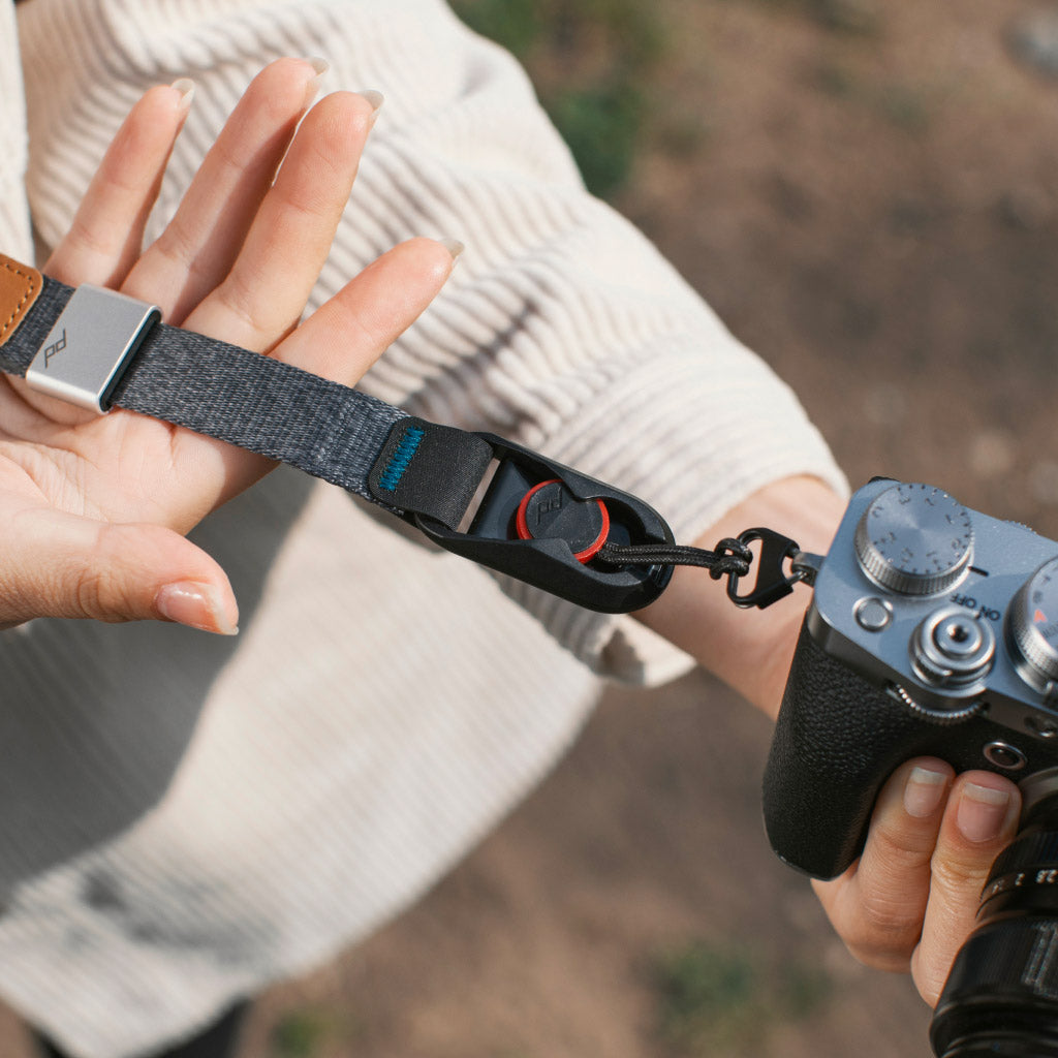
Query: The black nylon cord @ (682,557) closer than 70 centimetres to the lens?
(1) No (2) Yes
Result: (2)
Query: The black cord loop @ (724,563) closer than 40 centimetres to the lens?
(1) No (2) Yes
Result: (2)
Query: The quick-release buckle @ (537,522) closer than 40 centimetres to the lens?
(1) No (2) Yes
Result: (2)
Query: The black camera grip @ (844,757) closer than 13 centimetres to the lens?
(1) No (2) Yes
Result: (1)
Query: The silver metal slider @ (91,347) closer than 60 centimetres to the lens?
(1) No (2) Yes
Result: (2)
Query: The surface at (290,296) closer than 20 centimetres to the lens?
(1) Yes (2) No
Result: (2)
